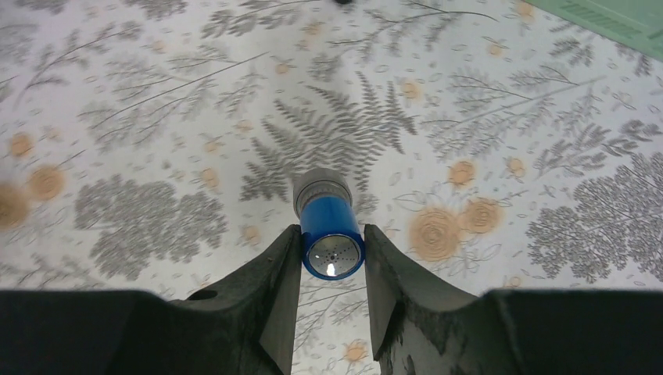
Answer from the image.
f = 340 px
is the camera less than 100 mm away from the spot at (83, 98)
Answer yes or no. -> no
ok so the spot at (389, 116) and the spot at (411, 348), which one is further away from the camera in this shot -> The spot at (389, 116) is farther.
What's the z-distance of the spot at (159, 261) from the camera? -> 286 mm or so.
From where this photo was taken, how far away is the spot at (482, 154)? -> The camera is 280 mm from the spot at (482, 154).
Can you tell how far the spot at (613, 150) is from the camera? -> The spot at (613, 150) sits about 278 mm away.
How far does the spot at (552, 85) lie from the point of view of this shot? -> Maybe 278 mm.
